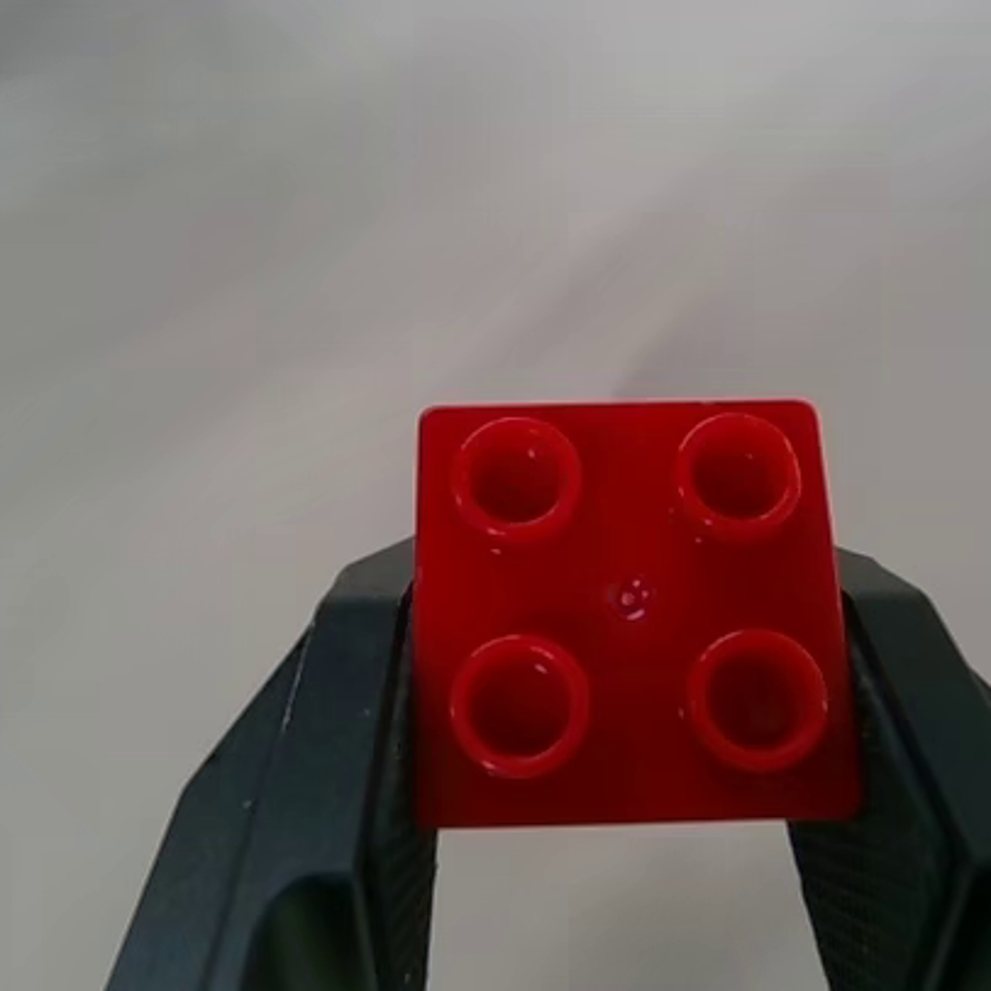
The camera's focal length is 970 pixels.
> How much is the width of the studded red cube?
About 0.032 meters, judging by the image.
